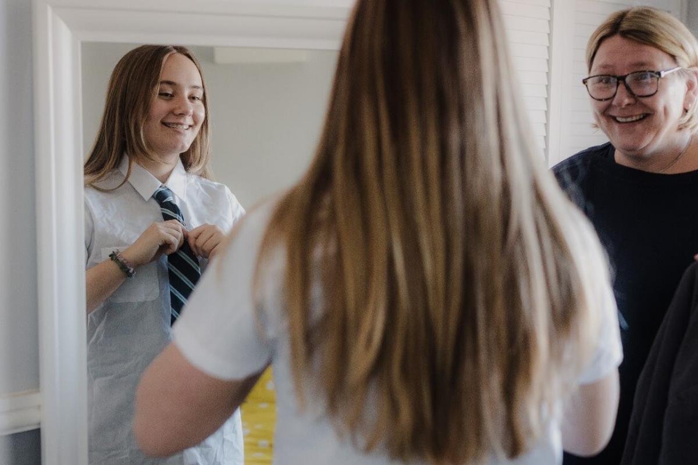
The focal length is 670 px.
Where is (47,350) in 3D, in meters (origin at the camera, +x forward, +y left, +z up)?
(1.17, 0.52, -0.20)

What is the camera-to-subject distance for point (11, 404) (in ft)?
3.89

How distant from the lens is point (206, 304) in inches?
25.8

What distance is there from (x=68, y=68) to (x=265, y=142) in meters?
0.36

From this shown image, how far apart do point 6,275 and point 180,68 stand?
48cm

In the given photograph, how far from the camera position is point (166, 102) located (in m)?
1.21

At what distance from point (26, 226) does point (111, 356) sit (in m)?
0.28

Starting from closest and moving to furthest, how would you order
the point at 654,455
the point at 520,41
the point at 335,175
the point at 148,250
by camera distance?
the point at 335,175
the point at 654,455
the point at 148,250
the point at 520,41

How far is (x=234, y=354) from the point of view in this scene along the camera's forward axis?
26.1 inches

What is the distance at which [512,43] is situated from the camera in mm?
1741

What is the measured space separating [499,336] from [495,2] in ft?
1.09

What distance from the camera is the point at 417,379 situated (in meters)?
0.64

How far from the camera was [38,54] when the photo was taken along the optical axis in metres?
1.12

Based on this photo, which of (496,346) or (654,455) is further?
(654,455)

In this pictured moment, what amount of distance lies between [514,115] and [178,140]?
2.44 feet

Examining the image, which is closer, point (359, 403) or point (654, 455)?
point (359, 403)

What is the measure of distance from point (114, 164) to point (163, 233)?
153mm

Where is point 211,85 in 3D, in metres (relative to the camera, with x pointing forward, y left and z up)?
(1.23, 0.25, 0.27)

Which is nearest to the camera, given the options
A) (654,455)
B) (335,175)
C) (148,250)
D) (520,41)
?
(335,175)

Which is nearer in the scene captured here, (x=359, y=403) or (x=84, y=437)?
(x=359, y=403)

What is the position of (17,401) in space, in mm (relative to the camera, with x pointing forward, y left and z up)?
(1191, 589, -302)

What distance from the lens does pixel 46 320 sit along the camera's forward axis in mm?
1163

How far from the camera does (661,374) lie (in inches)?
40.3
